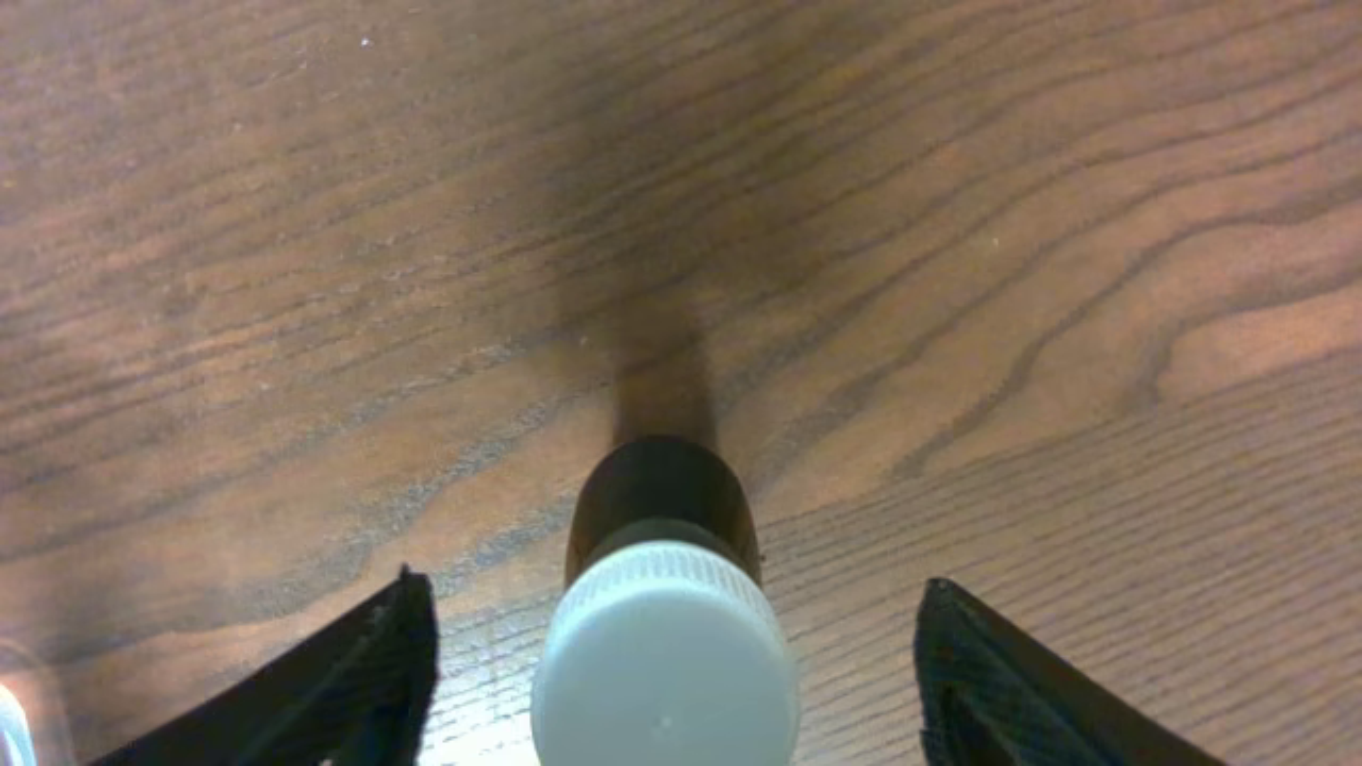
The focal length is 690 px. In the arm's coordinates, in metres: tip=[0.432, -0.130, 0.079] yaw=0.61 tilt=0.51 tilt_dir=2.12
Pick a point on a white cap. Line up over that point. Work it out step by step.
White cap: pixel (665, 679)
Spot straight below the gripper: (673, 633)
Gap right in the picture ≈ -0.002 m
Gap up in the picture ≈ 0.001 m
Picture right, in the arm's axes = (cos(yaw), sin(yaw)) = (cos(0.61), sin(0.61)) = (0.820, 0.573)
Picture up, in the arm's axes = (-sin(yaw), cos(yaw)) = (-0.573, 0.820)
Move = gap right · picture right + gap up · picture up = -0.002 · (0.820, 0.573) + 0.001 · (-0.573, 0.820) = (-0.002, 0.000) m
New position = tip + move = (0.432, -0.130) + (-0.002, 0.000) = (0.430, -0.130) m
Length of the move = √((-0.002)² + 0.000²) = 0.002 m
Lined up before the move (within 0.02 m)? 0.002 < 0.02, so yes
